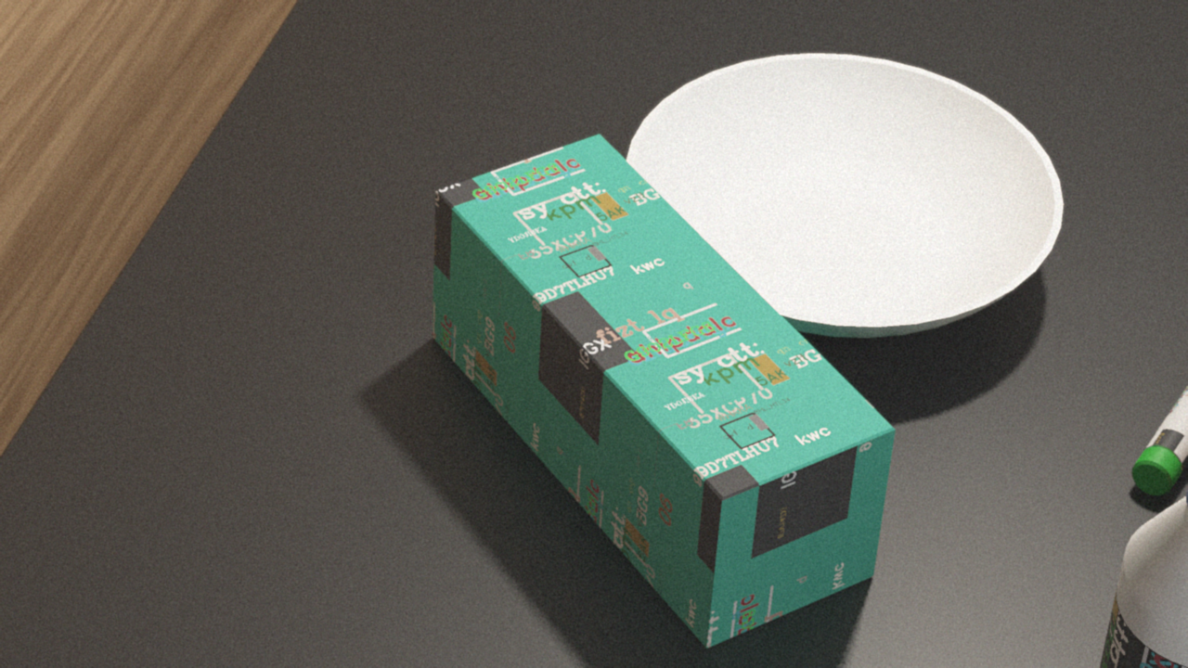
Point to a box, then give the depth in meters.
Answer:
(659, 388), 1.143 meters

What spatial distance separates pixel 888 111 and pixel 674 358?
24.1 cm

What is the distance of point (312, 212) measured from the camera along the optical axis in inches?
51.96

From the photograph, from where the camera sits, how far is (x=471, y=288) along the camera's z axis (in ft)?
4.003

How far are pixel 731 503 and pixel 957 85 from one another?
0.994ft

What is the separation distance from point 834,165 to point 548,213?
0.181m

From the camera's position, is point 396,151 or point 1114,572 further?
point 396,151

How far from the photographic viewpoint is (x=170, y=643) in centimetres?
114.0

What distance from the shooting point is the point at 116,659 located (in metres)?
1.133

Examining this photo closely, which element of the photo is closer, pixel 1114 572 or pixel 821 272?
pixel 1114 572

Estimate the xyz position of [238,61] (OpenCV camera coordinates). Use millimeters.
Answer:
(-197, -151, 1846)

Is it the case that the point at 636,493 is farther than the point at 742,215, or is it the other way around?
the point at 742,215

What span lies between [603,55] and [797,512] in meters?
0.337

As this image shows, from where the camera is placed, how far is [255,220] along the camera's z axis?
1.315 meters

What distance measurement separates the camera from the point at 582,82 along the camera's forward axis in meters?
1.394

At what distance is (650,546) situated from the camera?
1.162 m

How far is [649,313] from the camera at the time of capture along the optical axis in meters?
1.173

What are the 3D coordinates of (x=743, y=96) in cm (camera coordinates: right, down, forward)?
(6.1, -9.6, 134.9)
